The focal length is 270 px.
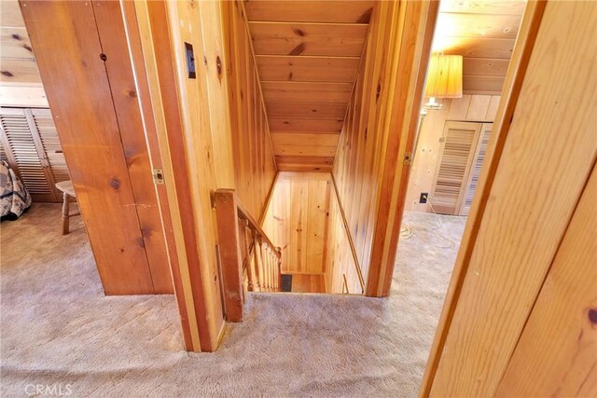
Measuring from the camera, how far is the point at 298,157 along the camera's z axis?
3.39m

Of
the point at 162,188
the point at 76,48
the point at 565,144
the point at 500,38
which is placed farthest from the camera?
the point at 500,38

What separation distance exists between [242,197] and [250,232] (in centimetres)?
37

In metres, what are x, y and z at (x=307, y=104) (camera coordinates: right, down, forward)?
(0.08, -0.90, 2.55)

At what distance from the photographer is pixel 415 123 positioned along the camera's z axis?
4.35 feet

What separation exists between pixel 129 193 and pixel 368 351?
1.50 metres

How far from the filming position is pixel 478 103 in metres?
2.69

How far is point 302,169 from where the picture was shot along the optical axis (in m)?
3.63

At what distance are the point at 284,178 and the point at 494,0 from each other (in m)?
2.80

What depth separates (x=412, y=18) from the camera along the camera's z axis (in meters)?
1.16

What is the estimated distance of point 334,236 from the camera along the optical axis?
3650 mm

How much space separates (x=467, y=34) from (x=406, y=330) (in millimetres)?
2189

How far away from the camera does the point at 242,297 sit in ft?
4.90

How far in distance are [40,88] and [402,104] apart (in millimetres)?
3372

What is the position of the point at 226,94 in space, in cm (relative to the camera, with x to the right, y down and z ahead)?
(-40, -57, 146)

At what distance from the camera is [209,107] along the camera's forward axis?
1.18 m

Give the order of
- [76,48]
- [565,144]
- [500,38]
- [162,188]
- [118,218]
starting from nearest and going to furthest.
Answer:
[565,144] < [162,188] < [76,48] < [118,218] < [500,38]

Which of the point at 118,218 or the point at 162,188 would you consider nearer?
the point at 162,188

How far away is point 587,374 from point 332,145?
116 inches

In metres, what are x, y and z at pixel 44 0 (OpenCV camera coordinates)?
(-1.08, -0.84, 1.13)

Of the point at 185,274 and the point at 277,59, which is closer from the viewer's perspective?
the point at 185,274

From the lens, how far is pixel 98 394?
1.13m
